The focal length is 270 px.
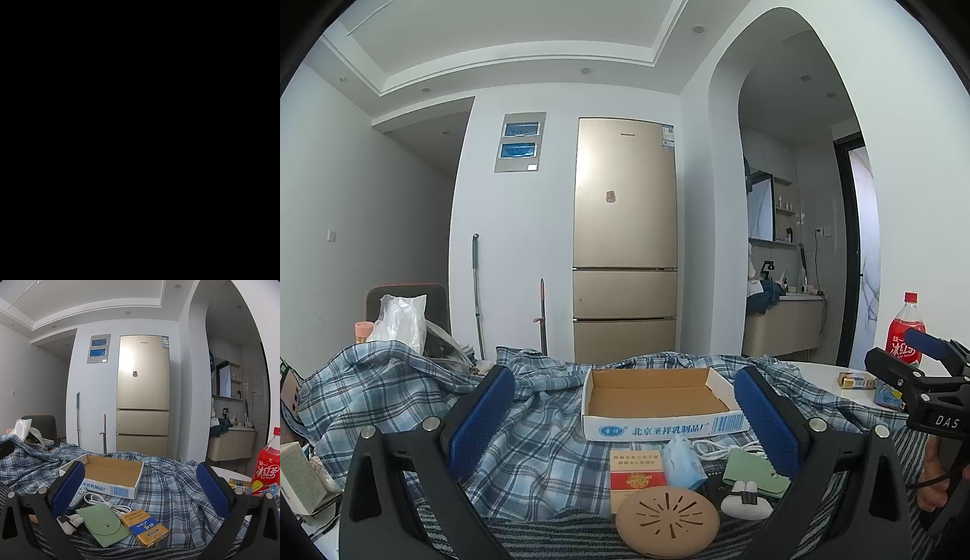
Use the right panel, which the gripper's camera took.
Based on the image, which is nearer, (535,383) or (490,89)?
(535,383)

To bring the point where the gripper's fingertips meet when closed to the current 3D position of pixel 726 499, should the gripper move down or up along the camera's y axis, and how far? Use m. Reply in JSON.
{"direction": "down", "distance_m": 0.145}

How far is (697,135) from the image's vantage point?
1.570 metres

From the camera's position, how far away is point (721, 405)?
408mm

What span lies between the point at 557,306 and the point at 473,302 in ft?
2.032

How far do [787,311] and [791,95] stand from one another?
5.431 ft

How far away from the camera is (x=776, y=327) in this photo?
1.551m

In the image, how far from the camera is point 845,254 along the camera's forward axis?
1.564 m

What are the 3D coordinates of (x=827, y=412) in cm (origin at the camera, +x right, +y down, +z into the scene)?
(33.4, 20.0, 30.6)

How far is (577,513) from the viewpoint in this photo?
0.157 m

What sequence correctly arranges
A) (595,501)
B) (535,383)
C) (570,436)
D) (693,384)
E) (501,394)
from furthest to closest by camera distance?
(693,384), (535,383), (570,436), (595,501), (501,394)

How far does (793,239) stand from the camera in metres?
2.040

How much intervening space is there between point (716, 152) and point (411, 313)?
168.1cm

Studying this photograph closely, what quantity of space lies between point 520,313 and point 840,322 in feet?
8.088

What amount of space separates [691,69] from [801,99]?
90.2 cm

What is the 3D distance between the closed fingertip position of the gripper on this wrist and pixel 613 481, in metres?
0.173

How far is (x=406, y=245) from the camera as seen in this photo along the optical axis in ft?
7.521

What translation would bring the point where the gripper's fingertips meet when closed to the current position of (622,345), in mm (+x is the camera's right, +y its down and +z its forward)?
(-16, 244, 1196)

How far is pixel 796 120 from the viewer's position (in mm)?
1584

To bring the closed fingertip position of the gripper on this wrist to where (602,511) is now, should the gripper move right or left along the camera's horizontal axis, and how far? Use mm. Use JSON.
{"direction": "left", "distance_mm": 22}

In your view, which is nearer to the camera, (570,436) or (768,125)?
(570,436)

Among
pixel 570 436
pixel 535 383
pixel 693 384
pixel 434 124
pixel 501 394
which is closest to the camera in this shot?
pixel 501 394

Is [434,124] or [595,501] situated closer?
[595,501]

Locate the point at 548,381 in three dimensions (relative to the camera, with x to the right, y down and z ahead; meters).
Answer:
(-0.135, 0.160, 0.436)

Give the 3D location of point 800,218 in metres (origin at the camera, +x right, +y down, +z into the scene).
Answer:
(1.650, -0.682, 2.040)

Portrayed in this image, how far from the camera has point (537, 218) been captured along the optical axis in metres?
1.689

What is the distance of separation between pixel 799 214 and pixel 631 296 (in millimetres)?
1921
